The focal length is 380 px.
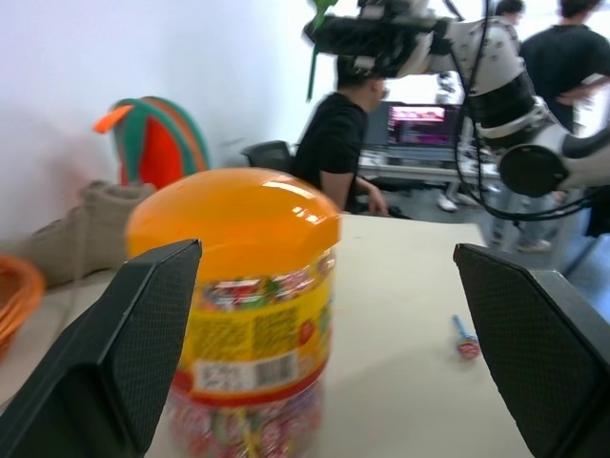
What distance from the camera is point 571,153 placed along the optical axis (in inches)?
13.81

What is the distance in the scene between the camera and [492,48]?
336 mm

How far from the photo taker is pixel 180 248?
8.8 cm

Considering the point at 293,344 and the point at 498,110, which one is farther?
the point at 498,110

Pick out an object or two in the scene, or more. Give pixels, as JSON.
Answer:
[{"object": "lit monitor", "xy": [429, 125]}]

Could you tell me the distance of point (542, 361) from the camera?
6.6cm

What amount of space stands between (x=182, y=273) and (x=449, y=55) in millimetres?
351

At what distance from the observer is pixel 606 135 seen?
1.115 ft

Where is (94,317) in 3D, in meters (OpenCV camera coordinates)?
(-0.034, 0.014, 0.062)

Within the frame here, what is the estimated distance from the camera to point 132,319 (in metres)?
0.06

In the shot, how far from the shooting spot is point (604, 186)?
1.168 feet

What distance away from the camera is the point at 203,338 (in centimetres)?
22.1

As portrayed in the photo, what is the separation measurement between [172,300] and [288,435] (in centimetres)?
23.9

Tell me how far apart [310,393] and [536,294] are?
0.754ft

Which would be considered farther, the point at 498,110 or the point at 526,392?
the point at 498,110

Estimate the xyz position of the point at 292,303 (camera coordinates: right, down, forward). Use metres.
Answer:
(-0.006, 0.044, 0.224)

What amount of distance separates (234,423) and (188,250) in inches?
7.99

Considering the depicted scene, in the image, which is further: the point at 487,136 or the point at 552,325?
the point at 487,136
